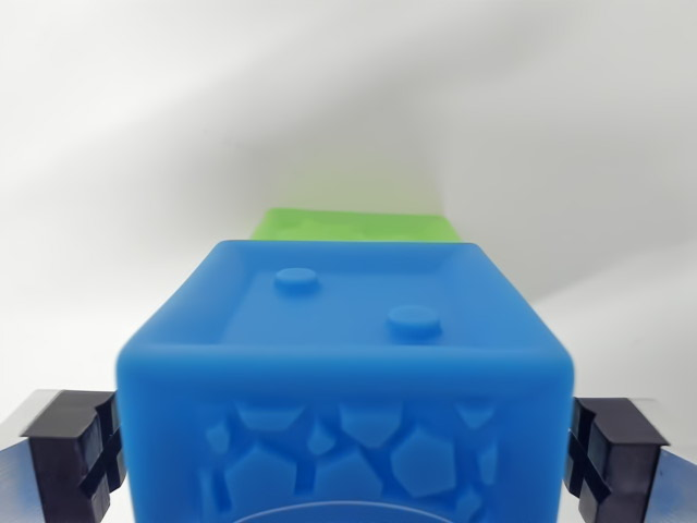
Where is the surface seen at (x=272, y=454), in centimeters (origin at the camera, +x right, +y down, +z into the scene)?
(-1.0, 2.4, 6.8)

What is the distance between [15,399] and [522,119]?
0.182 m

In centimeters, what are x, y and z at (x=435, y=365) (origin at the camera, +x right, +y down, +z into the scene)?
(0.9, 1.2, 6.7)

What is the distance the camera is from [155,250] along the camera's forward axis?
167mm

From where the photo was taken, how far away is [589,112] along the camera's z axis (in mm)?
154

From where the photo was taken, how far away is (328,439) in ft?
0.227

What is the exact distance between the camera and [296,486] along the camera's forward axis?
0.069 m

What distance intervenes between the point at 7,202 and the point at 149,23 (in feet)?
0.222

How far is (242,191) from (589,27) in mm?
105

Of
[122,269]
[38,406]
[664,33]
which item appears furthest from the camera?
[122,269]

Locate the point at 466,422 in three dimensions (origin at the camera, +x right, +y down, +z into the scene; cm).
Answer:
(1.4, 2.0, 6.9)

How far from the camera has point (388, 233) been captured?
0.145 metres

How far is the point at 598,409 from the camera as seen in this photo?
100 millimetres

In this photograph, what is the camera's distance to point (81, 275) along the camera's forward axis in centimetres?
17.0

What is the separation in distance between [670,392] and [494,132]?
104 mm

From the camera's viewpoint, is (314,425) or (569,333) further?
(569,333)

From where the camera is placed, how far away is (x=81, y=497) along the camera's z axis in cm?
9.0

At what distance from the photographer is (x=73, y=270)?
16.9 centimetres

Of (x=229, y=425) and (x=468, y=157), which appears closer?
(x=229, y=425)

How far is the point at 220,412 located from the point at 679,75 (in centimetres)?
15.1

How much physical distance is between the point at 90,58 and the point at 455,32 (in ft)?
0.325

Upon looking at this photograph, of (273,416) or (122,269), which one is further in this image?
(122,269)

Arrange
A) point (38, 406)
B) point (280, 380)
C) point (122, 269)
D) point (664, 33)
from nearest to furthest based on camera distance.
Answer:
point (280, 380)
point (38, 406)
point (664, 33)
point (122, 269)
